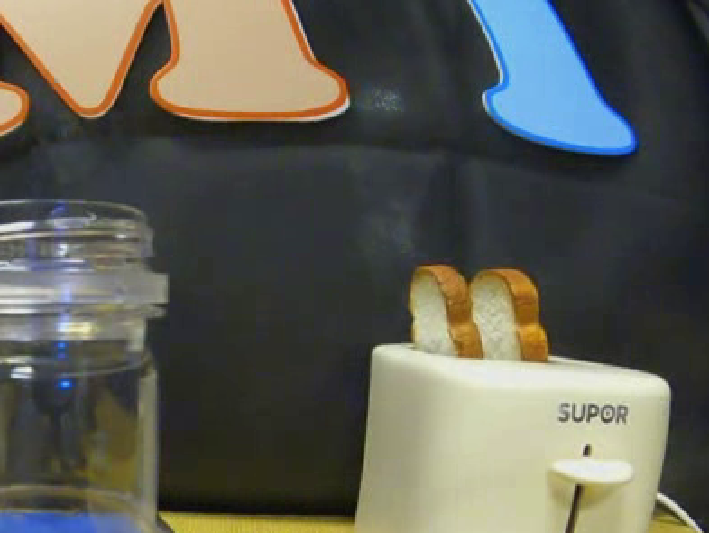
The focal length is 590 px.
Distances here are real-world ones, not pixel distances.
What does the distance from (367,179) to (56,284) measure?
0.384 m

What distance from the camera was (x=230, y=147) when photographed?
0.425 metres

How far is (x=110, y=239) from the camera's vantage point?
0.085 m

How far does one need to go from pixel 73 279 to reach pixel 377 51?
445 millimetres

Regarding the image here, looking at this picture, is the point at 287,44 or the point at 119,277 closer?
the point at 119,277

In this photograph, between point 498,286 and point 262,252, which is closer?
point 498,286

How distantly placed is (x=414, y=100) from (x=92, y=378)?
43.7 centimetres

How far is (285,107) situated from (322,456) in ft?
1.004

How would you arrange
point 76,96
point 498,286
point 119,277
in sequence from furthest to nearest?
point 76,96, point 498,286, point 119,277

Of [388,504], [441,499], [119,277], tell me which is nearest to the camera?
[119,277]

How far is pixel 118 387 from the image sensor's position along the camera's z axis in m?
0.081

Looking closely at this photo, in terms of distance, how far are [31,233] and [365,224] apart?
373mm

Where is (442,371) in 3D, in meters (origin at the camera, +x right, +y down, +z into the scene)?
(0.040, 0.048, 0.250)

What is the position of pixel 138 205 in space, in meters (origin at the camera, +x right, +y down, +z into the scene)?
(-0.155, -0.055, 0.406)

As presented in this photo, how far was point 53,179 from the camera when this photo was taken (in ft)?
1.286

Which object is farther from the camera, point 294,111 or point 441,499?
point 294,111

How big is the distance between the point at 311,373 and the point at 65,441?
1.192ft

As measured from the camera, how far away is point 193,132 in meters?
0.419

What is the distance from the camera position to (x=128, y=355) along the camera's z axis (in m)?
0.084

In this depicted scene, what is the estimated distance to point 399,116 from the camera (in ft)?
1.507

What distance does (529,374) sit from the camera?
231 millimetres

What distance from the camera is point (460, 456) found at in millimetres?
228

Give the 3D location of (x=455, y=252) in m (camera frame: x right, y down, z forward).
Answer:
(0.083, -0.017, 0.461)
